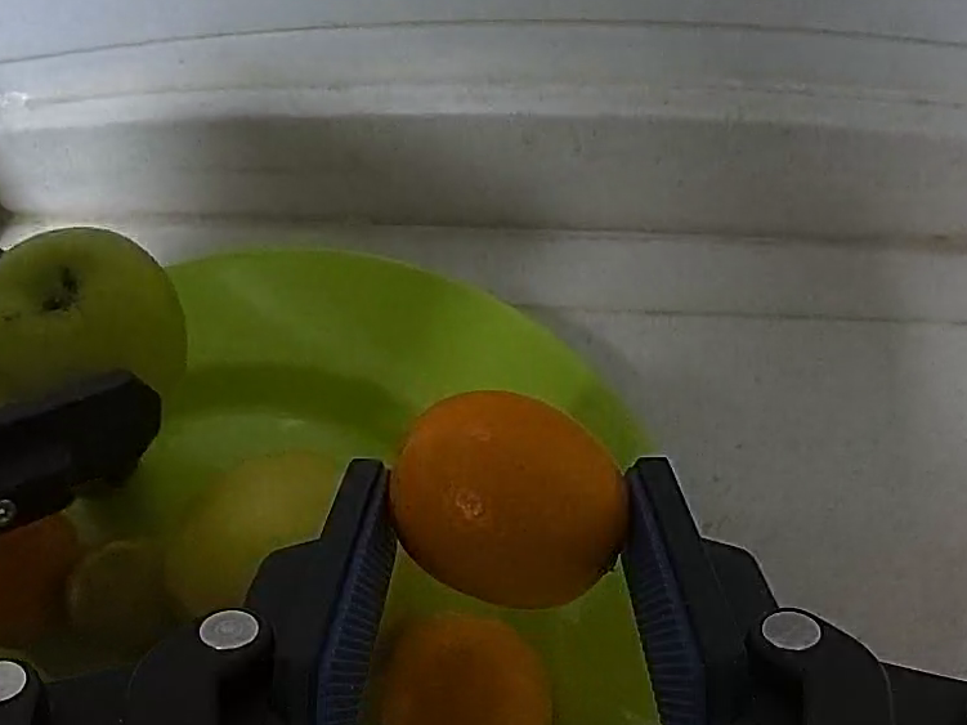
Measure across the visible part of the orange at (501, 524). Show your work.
Actual span ≈ 3.0 cm
Edges: (477, 597), (542, 402)
Span in pixels = √((542 − 477)² + (597 − 402)²) = 206 px
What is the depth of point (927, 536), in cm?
16.3
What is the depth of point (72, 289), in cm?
13.4
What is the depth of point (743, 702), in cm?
6.9
